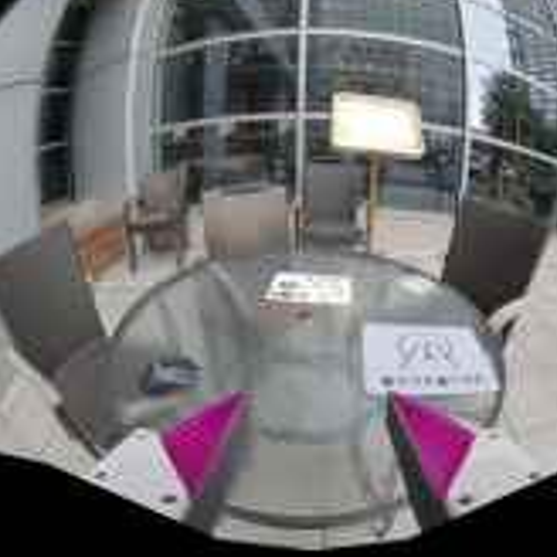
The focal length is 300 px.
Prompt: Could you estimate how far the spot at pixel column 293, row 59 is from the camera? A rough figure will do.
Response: 2.5 m

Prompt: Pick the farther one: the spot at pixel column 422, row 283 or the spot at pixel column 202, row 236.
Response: The spot at pixel column 202, row 236

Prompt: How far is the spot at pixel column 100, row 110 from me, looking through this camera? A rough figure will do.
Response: 2.6 m

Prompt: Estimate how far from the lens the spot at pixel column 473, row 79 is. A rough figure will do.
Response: 2.1 m

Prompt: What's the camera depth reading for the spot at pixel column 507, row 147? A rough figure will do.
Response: 2.3 m

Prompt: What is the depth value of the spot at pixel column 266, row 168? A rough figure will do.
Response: 3.1 m

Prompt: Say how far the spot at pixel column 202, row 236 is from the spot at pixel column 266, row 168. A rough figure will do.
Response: 1.1 m

